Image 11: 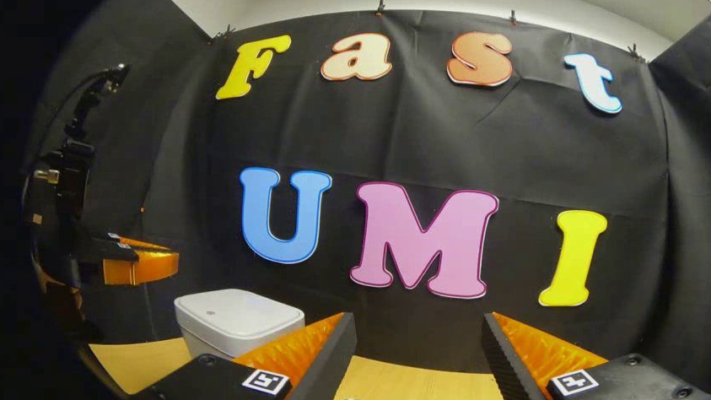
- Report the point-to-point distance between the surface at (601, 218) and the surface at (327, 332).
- approximately 806 mm
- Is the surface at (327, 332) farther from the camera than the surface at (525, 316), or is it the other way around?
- the surface at (525, 316)
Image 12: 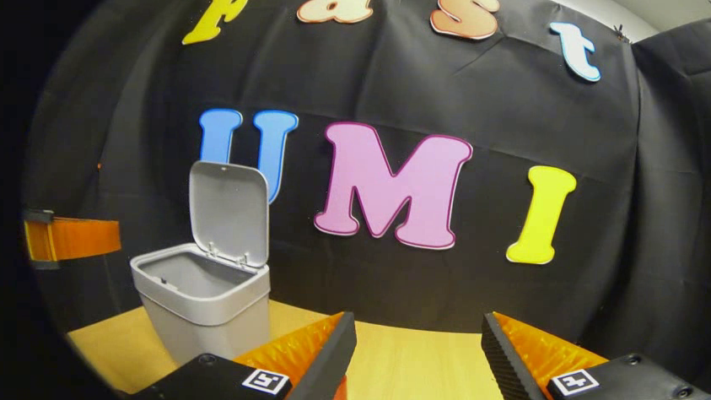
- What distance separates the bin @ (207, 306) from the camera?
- approximately 327 mm
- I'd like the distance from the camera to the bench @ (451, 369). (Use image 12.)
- approximately 552 mm
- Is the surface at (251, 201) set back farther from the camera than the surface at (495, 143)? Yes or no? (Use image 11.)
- yes
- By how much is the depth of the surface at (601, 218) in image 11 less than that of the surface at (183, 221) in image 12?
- 269 mm
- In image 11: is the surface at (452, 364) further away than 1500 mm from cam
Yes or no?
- no
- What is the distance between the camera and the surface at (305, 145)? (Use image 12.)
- approximately 705 mm
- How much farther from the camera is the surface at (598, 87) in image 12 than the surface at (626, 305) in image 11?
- 98 mm
